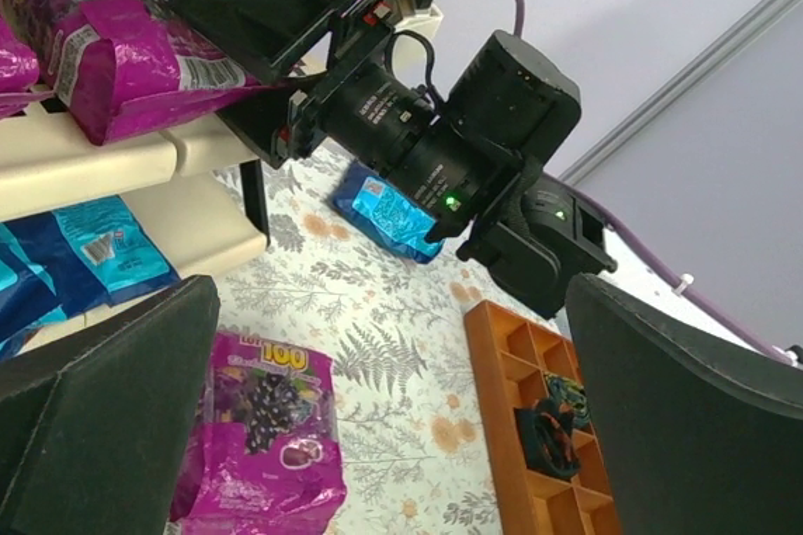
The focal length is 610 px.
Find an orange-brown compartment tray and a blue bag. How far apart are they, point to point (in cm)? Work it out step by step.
Orange-brown compartment tray: pixel (518, 351), depth ≈ 90.4 cm
Blue bag: pixel (369, 204), depth ≈ 88.0 cm
Difference across the image ≈ 31.3 cm
Depth difference = 90.4 - 88.0 = 2.4 cm
Distance = sqrt(difference across the image^2 + depth difference^2) = sqrt(31.3^2 + 2.4^2) = 31.4 cm
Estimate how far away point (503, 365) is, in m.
0.811
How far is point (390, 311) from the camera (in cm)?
80.4
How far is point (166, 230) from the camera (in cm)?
61.0
